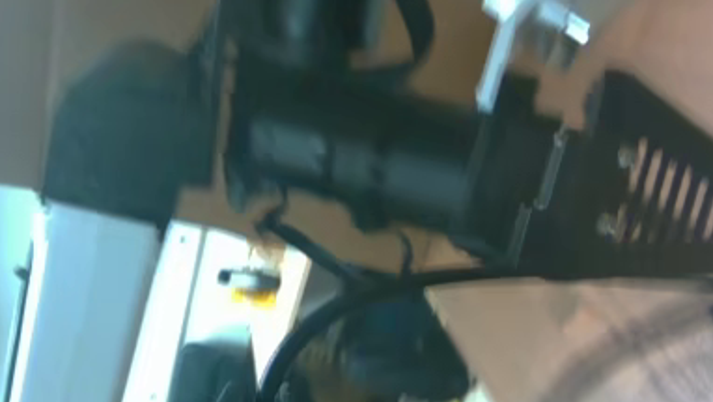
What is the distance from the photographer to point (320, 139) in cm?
23.9

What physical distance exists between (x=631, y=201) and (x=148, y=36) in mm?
690

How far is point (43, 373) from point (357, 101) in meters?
0.19

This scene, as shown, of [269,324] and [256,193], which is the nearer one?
[256,193]

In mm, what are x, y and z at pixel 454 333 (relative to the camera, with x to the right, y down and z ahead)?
(127, 177, 840)

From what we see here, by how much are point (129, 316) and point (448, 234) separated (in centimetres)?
14.7

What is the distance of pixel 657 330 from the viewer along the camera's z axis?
53.2cm

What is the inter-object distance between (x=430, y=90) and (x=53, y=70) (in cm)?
51.1

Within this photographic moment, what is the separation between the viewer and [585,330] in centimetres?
61.0

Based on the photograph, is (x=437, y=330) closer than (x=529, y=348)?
No

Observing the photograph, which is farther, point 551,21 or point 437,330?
point 437,330

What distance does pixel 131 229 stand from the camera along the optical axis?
0.24m

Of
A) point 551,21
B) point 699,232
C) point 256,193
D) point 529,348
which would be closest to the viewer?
point 699,232

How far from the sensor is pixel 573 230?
0.20 m

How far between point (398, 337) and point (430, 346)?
0.12m

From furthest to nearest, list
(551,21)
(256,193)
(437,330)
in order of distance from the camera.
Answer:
(437,330), (256,193), (551,21)

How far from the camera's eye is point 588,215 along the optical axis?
7.69 inches

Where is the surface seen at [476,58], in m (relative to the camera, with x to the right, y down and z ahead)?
(0.162, -0.195, 0.859)

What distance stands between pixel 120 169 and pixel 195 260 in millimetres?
2397

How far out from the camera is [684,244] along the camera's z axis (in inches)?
7.47

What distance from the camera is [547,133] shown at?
0.658ft

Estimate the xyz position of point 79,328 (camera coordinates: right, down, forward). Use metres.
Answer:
(-0.125, 0.058, 0.260)

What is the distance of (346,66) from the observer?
0.25 m
